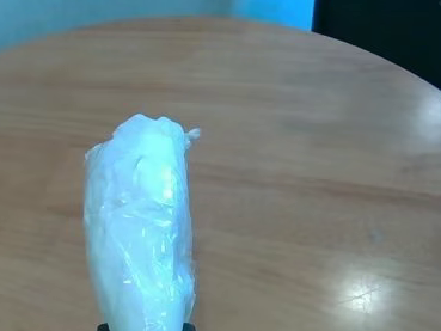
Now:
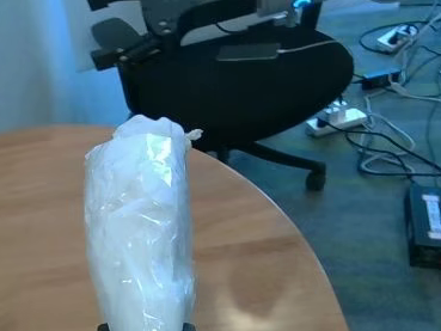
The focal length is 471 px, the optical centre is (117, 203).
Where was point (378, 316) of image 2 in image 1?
out of view
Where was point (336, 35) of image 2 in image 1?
out of view
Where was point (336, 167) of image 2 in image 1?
out of view
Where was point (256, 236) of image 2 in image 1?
out of view
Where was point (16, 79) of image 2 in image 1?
out of view
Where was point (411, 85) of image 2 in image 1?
out of view
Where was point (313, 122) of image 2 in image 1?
out of view
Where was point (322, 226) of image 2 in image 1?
out of view
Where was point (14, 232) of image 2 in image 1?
[184, 118]
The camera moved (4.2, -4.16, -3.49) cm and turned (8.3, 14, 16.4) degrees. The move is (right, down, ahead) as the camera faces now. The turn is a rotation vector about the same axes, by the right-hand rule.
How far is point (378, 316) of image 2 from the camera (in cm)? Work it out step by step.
Match in image 1: out of view, so can't triangulate
Estimated depth ≈ 112.0 cm
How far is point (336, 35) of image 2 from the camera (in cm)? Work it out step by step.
Match in image 1: out of view, so can't triangulate
Estimated depth ≈ 214.9 cm
